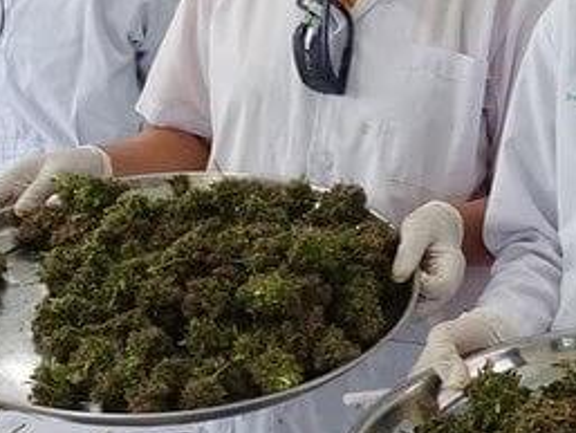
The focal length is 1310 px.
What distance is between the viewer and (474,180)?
176cm

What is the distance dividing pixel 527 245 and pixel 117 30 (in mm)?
1472

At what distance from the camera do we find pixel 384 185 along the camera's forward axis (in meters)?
1.75

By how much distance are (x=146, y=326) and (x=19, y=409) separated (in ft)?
0.51

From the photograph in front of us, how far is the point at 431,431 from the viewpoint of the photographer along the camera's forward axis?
117 cm

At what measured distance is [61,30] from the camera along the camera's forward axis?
9.14ft

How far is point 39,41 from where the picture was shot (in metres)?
2.80

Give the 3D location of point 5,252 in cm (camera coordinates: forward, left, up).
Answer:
(153, 32, -4)

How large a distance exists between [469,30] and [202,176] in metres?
0.41

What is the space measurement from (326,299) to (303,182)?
27cm

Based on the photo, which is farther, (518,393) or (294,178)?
(294,178)

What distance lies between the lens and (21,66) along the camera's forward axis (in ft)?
9.25

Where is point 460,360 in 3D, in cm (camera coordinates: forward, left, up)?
(128, -17, -14)

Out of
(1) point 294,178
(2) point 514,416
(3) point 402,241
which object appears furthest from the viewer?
(1) point 294,178

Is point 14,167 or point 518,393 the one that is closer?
point 518,393

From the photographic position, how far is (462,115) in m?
1.72

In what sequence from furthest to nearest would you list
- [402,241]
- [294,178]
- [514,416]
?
[294,178]
[402,241]
[514,416]

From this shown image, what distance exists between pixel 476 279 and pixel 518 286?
1.06 ft

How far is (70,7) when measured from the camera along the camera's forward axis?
9.09 feet

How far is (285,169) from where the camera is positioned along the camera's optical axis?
71.2 inches

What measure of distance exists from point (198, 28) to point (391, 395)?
2.87 ft

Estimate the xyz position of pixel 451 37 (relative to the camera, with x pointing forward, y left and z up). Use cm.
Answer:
(174, -22, 24)

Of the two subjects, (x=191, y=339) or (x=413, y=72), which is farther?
(x=413, y=72)
